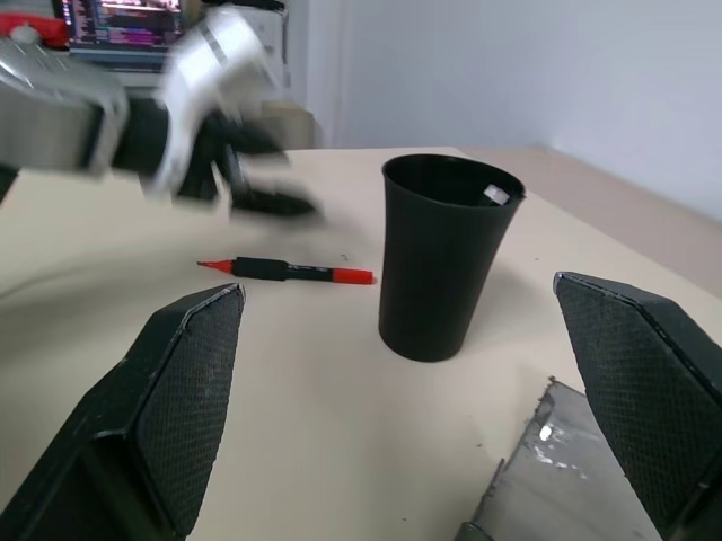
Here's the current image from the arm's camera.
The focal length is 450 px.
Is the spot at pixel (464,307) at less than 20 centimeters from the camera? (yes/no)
no
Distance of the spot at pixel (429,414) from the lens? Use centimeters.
roughly 25.1 centimeters
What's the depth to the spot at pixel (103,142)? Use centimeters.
roughly 25.4 centimeters
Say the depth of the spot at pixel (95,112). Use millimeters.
roughly 244 millimeters
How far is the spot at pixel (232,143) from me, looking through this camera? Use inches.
roughly 12.0 inches
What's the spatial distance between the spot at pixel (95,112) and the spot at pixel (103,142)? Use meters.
roughly 0.017 meters
